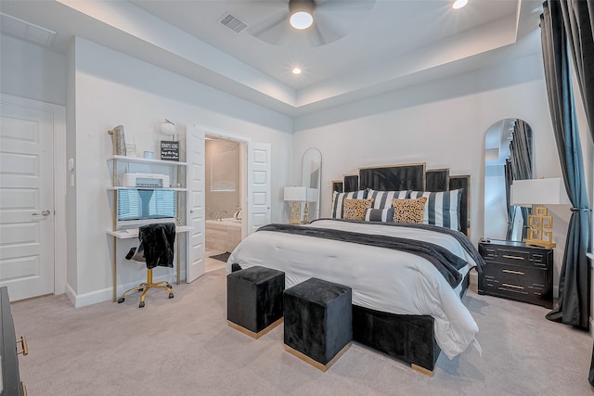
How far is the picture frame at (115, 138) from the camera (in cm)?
291.2
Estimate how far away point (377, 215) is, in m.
3.559
